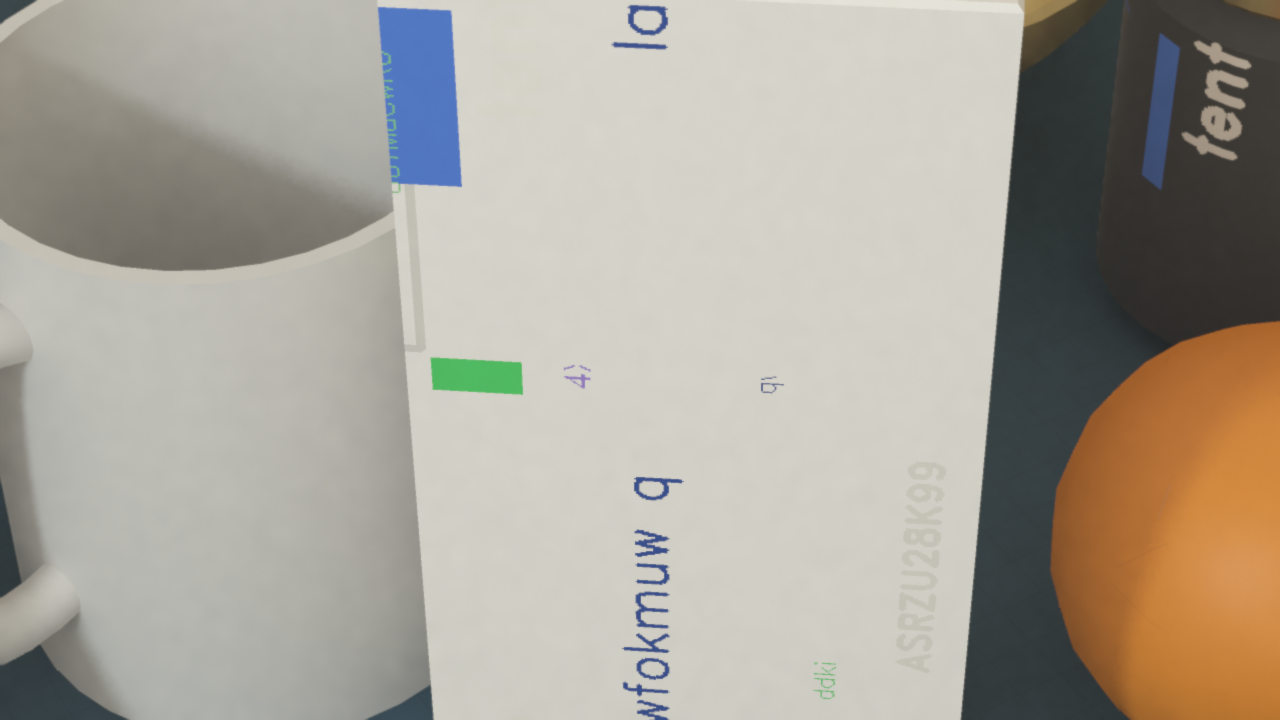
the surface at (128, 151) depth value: 530mm
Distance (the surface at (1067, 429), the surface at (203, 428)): 177mm
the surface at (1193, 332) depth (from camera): 575mm
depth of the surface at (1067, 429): 572mm
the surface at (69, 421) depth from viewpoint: 477mm
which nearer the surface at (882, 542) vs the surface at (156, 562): the surface at (882, 542)
